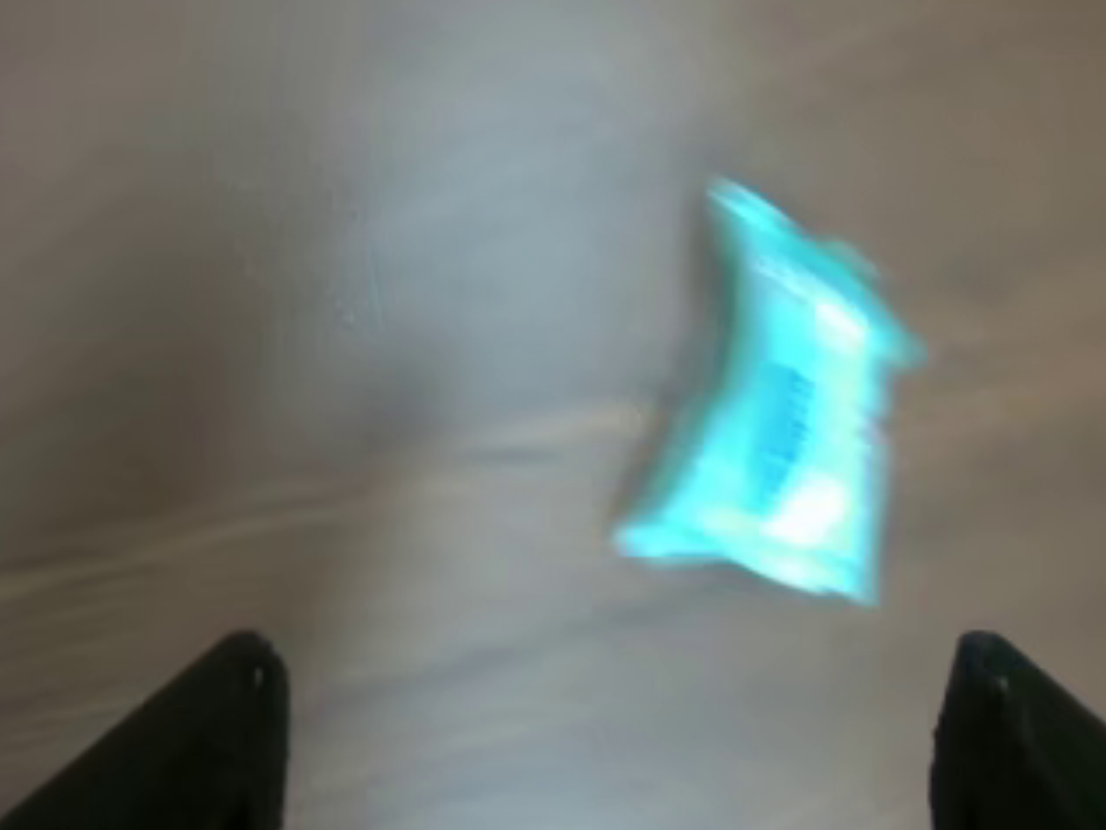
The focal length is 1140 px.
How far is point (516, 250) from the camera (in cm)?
40.4
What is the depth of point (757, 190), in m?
0.42
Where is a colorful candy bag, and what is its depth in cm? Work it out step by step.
Location: (768, 495)
Edge pixels: (745, 564), (810, 238)
Size in pixels = sqrt((810 - 745)**2 + (564 - 238)**2) = 332 px
Real size ~ 11.4 cm
Depth = focal length * real size / size in pixels = 1140 * 11.4 / 332 = 39.1 cm
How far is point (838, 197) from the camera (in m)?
0.43
